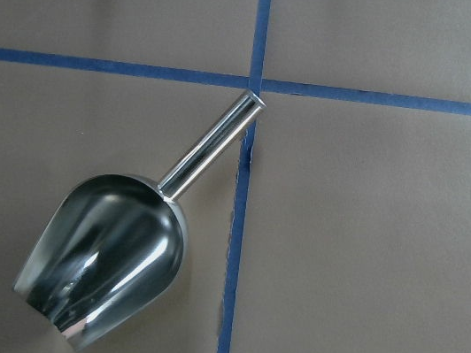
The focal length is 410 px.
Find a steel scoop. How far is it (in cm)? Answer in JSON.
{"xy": [109, 251], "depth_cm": 30.3}
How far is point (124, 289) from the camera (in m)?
0.306
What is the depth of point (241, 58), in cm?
33.8
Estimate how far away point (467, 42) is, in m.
0.343
